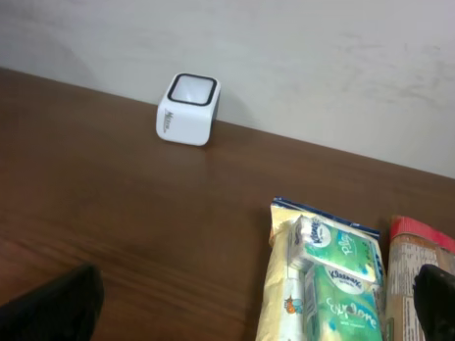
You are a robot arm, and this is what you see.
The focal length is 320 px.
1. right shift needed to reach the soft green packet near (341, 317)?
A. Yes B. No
A
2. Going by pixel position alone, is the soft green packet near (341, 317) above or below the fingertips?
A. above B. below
B
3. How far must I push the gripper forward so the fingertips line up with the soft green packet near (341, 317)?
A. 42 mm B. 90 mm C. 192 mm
B
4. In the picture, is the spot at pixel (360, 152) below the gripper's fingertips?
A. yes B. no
B
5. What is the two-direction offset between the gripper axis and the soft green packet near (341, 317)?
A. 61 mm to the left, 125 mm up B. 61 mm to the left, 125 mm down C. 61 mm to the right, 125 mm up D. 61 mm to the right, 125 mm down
D
